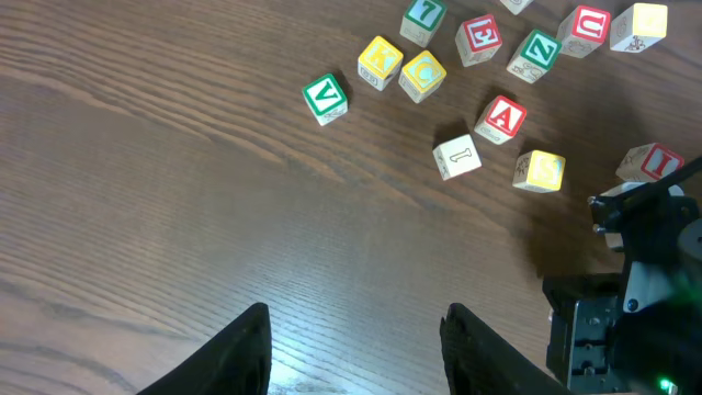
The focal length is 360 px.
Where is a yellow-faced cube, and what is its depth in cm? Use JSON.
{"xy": [381, 56], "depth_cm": 31.6}
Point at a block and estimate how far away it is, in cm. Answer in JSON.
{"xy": [540, 170], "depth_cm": 30.6}
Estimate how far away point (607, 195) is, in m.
0.226
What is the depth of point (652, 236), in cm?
20.2
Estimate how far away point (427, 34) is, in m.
0.322
